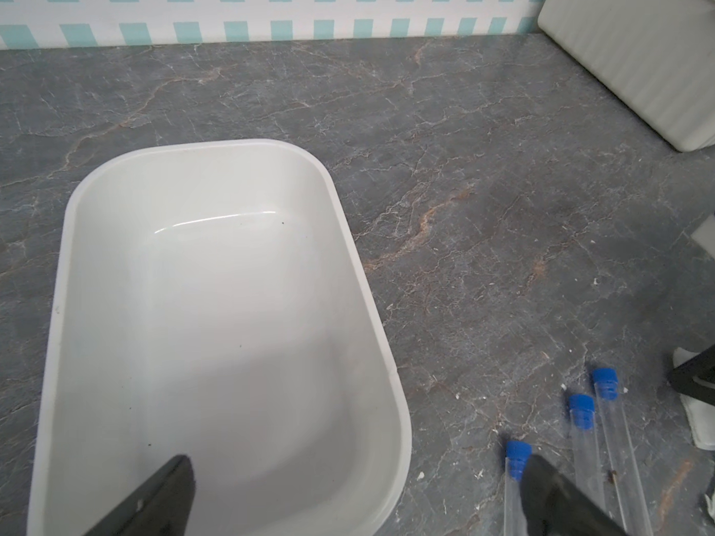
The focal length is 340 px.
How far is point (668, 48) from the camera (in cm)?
41.5
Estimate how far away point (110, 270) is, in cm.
21.5
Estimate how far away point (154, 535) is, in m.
0.080
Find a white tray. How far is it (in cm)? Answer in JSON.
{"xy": [223, 148], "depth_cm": 24.2}
